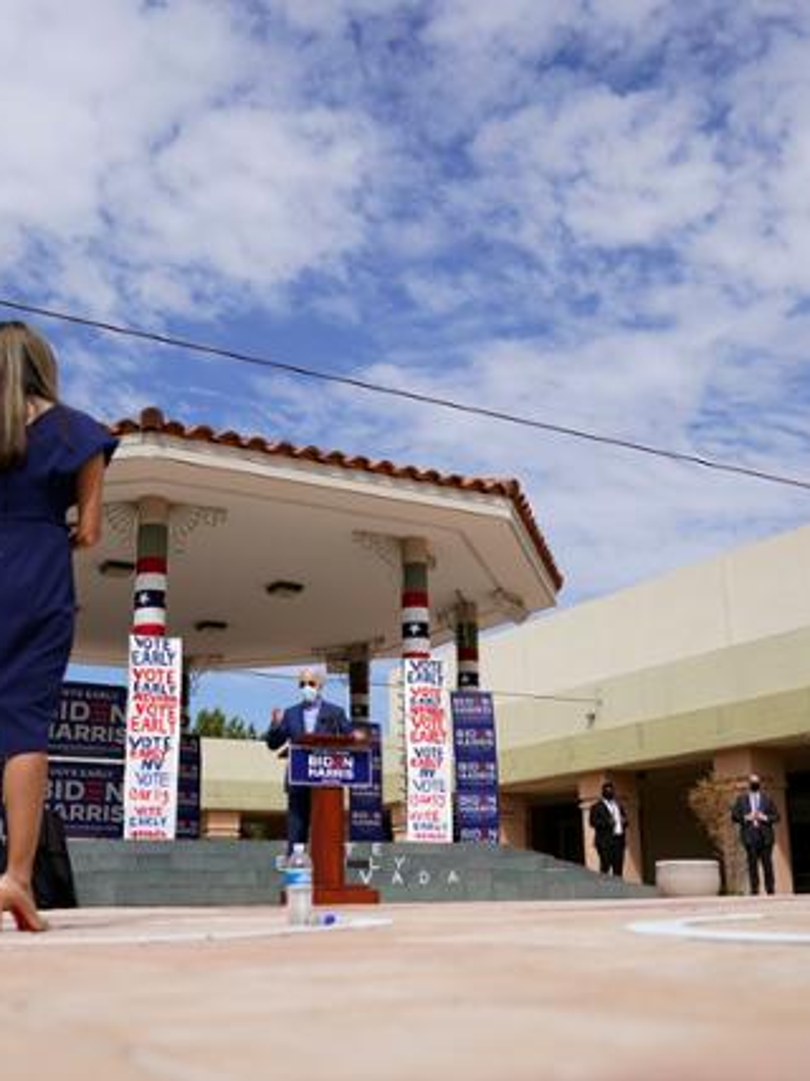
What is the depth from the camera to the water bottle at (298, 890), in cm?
363.3
